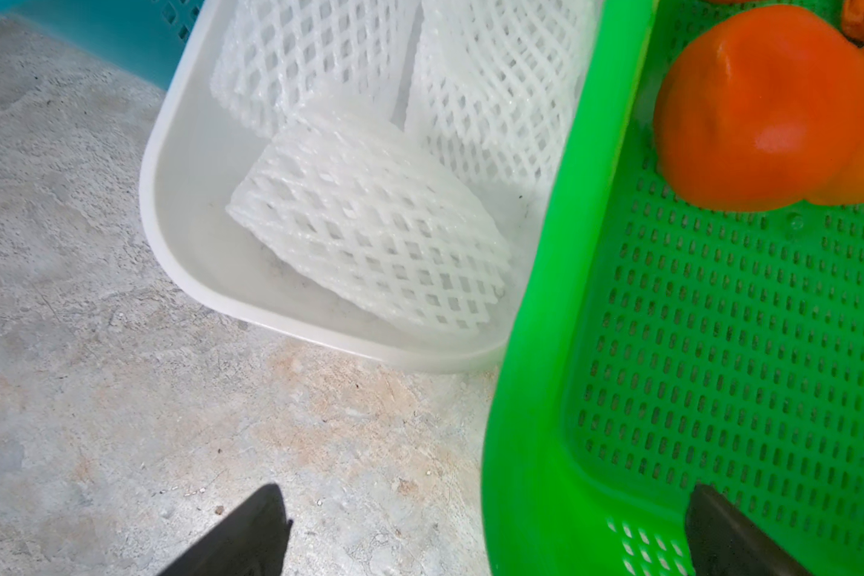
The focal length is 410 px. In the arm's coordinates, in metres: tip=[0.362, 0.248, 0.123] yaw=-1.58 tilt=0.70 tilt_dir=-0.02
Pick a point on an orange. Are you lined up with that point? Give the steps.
Orange: at (762, 103)
Going straight down, the gripper lands at: (482, 487)
Gap right in the image ~ 0.104 m
Gap up in the image ~ 0.120 m
Image right, in the arm's axes = (cos(yaw), sin(yaw)) = (cos(-1.58), sin(-1.58)) = (-0.009, -1.000)
Image up, in the arm's axes = (-sin(yaw), cos(yaw)) = (1.000, -0.009)
Move = gap right * image right + gap up * image up = 0.104 * (-0.009, -1.000) + 0.120 * (1.000, -0.009) = (0.119, -0.105) m
New position = tip + move = (0.362, 0.248) + (0.119, -0.105) = (0.481, 0.143) m
Length of the move = sqrt(0.119**2 + (-0.105)**2) = 0.159 m
Lined up (within 0.02 m)? 0.159 >= 0.02, so no
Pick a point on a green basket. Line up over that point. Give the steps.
Green basket: at (826, 360)
Going straight down, the gripper lands at: (482, 487)
Gap right in the image ~ 0.175 m
Gap up in the image ~ 0.036 m
Image right, in the arm's axes = (cos(yaw), sin(yaw)) = (cos(-1.58), sin(-1.58)) = (-0.009, -1.000)
Image up, in the arm's axes = (-sin(yaw), cos(yaw)) = (1.000, -0.009)
Move = gap right * image right + gap up * image up = 0.175 * (-0.009, -1.000) + 0.036 * (1.000, -0.009) = (0.034, -0.175) m
New position = tip + move = (0.362, 0.248) + (0.034, -0.175) = (0.396, 0.073) m
Length of the move = sqrt(0.034**2 + (-0.175)**2) = 0.178 m
Lined up already (within 0.02 m)? 0.178 >= 0.02, so no
